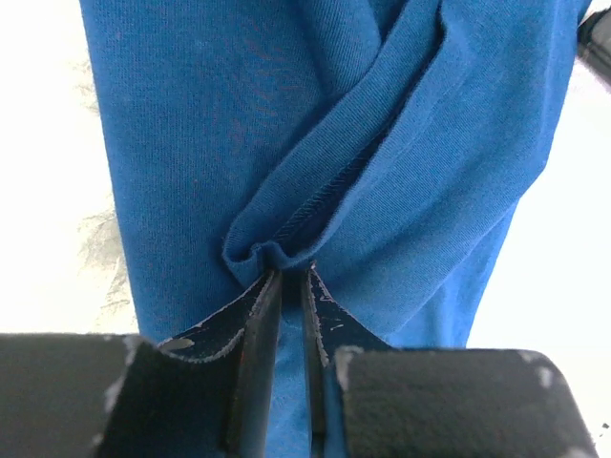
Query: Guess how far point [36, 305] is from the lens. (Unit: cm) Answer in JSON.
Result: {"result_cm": 12.0}
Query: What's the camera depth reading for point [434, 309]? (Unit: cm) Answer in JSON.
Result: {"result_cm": 19.7}
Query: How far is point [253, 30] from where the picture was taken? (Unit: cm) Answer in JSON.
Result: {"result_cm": 10.4}
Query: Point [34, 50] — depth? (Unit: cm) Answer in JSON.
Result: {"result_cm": 9.1}
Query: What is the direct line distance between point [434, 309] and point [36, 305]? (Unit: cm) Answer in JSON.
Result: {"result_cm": 17.5}
